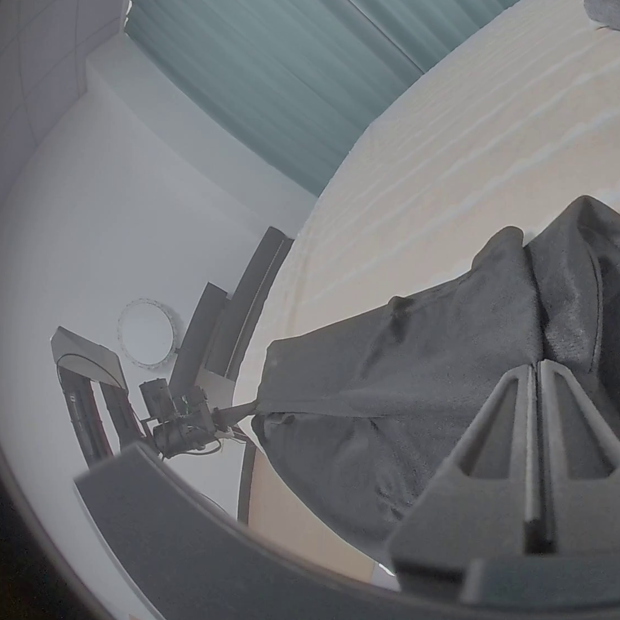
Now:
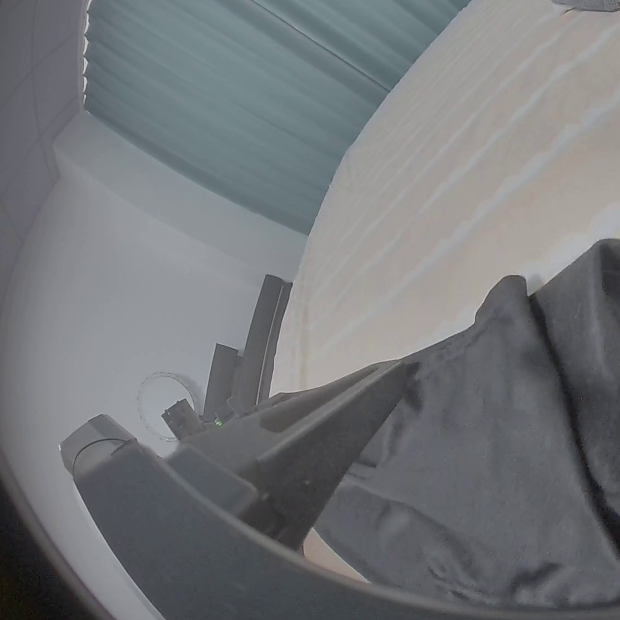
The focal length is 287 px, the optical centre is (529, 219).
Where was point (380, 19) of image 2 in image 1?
[427, 3]
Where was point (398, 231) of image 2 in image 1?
[413, 196]
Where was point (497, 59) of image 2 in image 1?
[530, 59]
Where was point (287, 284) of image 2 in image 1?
[288, 239]
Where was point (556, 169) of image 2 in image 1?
[562, 157]
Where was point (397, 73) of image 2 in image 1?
[434, 57]
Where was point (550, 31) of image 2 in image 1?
[582, 43]
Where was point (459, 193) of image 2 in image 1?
[476, 169]
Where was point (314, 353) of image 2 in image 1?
[308, 298]
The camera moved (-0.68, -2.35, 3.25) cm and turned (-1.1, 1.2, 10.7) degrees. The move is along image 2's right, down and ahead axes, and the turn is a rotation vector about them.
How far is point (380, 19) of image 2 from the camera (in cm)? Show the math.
Match in image 1: (427, 3)
Lens distortion: too large to triangulate
Depth by eye ≈ 113.9 cm
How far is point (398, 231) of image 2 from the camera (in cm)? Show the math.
Match in image 1: (413, 196)
Lens distortion: too large to triangulate
Depth by eye ≈ 33.8 cm
